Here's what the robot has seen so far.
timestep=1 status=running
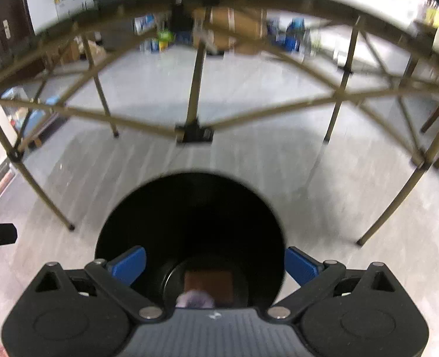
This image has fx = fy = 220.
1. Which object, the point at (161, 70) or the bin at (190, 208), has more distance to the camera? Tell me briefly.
The point at (161, 70) is the farther one.
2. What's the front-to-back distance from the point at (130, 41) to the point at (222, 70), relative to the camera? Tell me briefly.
That's about 41 inches.
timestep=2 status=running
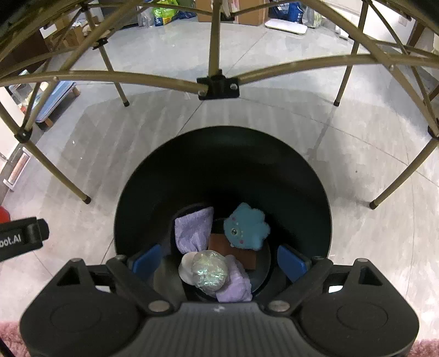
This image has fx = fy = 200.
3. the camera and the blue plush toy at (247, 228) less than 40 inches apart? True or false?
True.
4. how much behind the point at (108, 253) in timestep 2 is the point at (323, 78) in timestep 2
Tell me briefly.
It's 11 inches deeper.
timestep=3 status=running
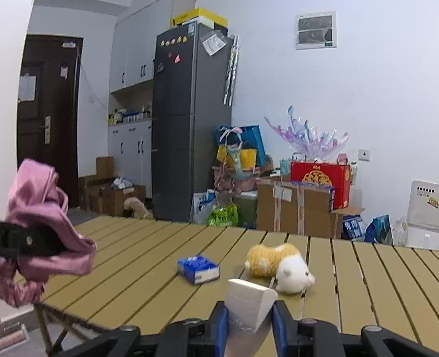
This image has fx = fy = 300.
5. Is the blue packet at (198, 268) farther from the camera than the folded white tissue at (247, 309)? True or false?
True.
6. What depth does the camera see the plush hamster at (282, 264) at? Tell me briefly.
It's 19 inches away.
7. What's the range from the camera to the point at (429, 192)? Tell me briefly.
Looks like 68 inches.
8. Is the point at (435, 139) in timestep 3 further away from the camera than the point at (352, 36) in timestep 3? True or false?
False.
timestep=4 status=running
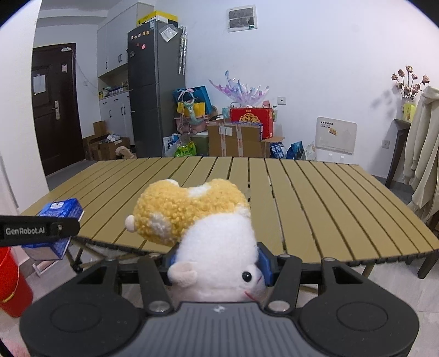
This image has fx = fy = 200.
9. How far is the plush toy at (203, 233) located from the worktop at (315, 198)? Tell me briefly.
Around 17 inches.
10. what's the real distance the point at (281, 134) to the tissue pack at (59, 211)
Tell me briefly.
About 87 inches, straight-line.
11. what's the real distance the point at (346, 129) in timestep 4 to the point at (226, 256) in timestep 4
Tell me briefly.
I'd say 86 inches.
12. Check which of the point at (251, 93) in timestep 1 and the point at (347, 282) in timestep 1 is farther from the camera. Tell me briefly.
The point at (251, 93) in timestep 1, by depth.
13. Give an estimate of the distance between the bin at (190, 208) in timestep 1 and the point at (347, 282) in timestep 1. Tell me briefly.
Close to 11 inches.
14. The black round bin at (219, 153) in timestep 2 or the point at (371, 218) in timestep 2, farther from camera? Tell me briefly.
The point at (371, 218) in timestep 2, I'd say.
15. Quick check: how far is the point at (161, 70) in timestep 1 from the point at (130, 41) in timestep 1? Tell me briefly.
They're about 50 inches apart.
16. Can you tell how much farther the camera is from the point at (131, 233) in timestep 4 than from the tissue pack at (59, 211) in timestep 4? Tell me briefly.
Around 8 inches deeper.
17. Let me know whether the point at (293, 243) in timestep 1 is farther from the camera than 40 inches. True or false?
False.
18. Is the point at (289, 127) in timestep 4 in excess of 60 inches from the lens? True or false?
True.
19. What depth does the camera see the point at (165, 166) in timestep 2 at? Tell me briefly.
That's 10 inches.
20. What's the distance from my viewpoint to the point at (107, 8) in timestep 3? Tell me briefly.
I'd estimate 128 inches.
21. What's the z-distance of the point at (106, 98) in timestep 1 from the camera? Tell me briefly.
42 inches.
